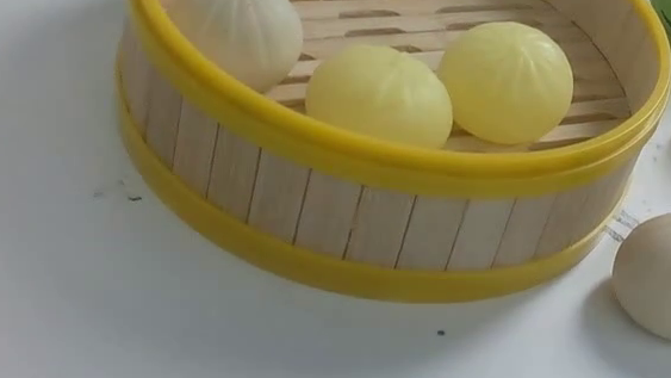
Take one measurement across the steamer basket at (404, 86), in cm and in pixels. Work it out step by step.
True size: about 19.1 cm
Endpoints: (128, 18), (642, 146)
Size in the image = sqrt((642 - 128)^2 + (146 - 18)^2) = 530 px
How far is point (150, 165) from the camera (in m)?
0.398
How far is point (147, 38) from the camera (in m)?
0.377
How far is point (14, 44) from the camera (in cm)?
44.6
